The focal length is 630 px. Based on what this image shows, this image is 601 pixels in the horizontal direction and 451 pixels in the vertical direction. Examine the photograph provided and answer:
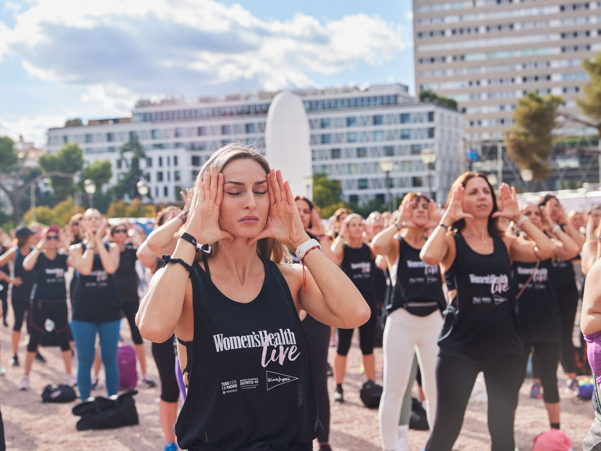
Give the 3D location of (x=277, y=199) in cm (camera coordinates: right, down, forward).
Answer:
(-10, -11, 271)

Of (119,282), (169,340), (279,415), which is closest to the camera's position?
(279,415)

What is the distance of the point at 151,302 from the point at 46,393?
21.4ft

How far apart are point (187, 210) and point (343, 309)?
2156 mm

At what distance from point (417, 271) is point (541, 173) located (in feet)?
153

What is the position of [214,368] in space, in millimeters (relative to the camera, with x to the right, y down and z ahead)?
(-333, 556, 2458)

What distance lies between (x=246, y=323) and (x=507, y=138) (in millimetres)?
49542

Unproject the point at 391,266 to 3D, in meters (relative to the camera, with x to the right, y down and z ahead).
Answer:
(0.94, 0.42, 6.44)

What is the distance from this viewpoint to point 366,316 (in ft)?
8.84

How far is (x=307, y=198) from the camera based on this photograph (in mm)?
6199

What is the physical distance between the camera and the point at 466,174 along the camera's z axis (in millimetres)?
4786

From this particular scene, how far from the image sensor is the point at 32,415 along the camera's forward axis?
297 inches

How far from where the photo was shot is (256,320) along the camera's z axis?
253 centimetres

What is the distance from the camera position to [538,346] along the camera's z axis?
6.21 metres

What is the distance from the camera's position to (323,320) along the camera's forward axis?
2.82 m

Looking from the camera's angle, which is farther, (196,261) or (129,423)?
(129,423)

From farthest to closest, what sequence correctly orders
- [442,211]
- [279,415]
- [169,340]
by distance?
[442,211], [169,340], [279,415]

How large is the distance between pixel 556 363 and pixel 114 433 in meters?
4.62

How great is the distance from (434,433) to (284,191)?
2.42 m

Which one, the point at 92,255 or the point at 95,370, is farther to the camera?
the point at 95,370

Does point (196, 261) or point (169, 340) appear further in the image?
point (169, 340)

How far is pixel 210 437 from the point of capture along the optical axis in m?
2.43

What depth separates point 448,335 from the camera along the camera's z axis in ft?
14.7
